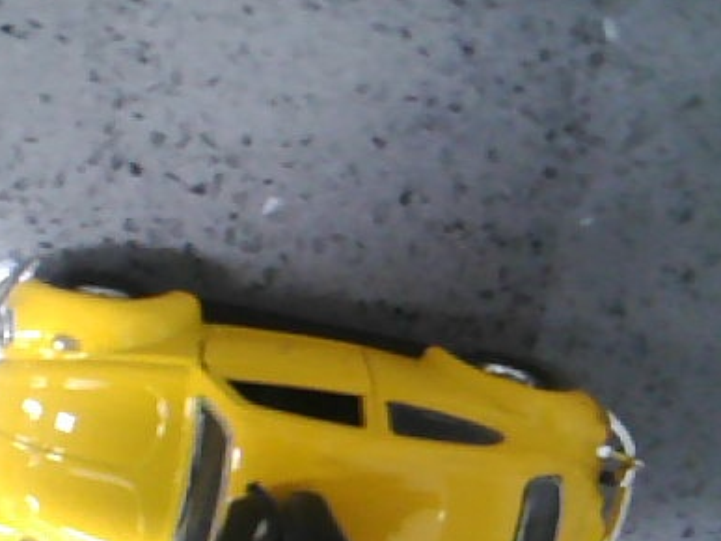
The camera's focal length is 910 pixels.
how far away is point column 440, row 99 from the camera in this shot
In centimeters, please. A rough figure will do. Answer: 16 cm.
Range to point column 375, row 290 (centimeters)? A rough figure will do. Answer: 16 cm.
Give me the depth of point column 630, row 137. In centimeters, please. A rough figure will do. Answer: 16 cm.
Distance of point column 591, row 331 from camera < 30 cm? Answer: Yes.
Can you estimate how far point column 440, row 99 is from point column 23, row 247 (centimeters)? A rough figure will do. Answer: 7 cm.
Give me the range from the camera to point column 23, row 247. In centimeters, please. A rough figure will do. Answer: 15 cm.
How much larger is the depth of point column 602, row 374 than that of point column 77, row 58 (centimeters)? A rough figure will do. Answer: 2 cm.
